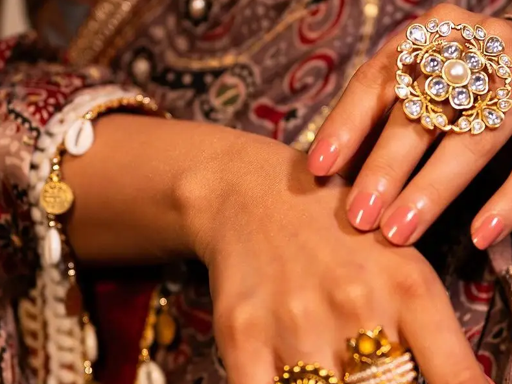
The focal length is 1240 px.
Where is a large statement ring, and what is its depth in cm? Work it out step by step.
Location: (453, 78)
Edges: (401, 43), (505, 111)
Span in pixels = √((505 - 401)² + (111 - 43)²) = 124 px
Real span ≈ 4.6 cm
Depth = focal length × real span / span in pixels = 1240 × 4.6 / 124 = 46.0 cm
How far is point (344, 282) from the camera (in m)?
0.443
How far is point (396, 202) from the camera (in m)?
0.454
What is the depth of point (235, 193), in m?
0.477
